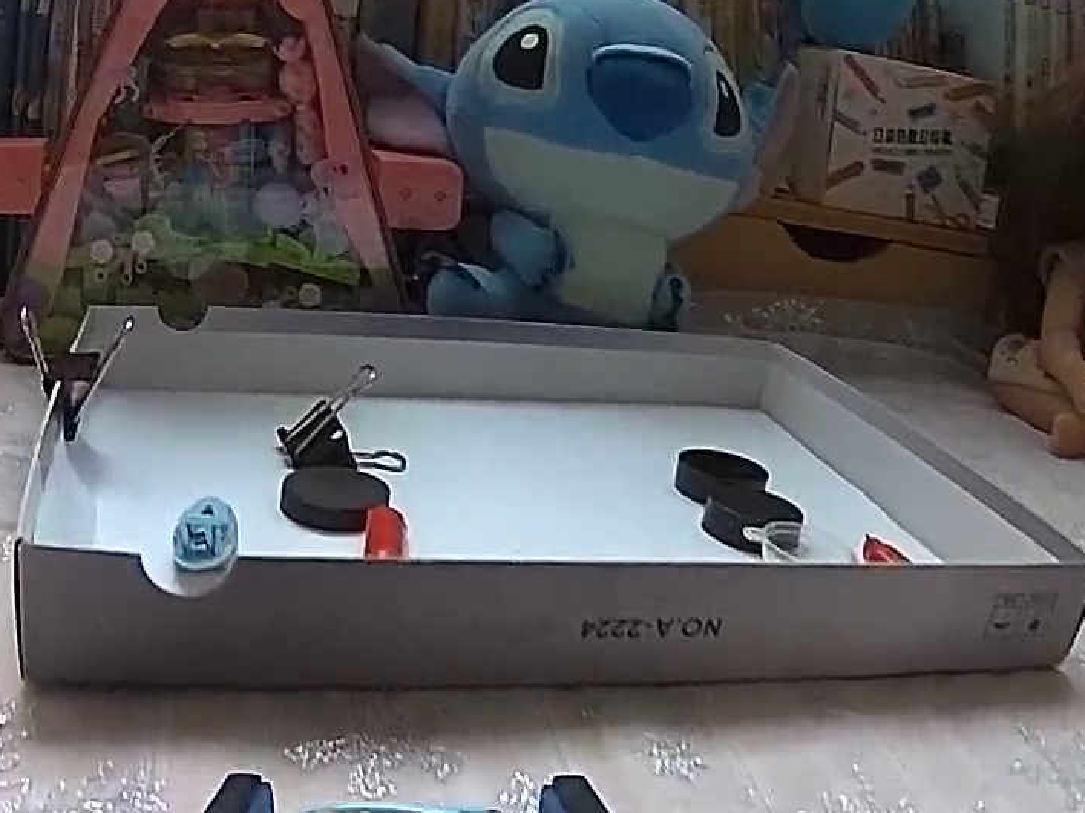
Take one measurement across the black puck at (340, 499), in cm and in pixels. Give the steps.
Real size: about 3.3 cm
Opposite edges: (279, 499), (390, 499)
Apparent size = 390 - 279 = 111 px
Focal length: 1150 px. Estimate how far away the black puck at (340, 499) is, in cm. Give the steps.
Depth = focal length * real size / apparent size = 1150 * 3.3 / 111 = 34.2 cm
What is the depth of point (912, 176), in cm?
62.5
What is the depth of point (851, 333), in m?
0.62
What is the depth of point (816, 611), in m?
0.28
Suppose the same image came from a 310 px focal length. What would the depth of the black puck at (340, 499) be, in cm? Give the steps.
Depth = focal length * real size / apparent size = 310 * 3.3 / 111 = 9.2 cm
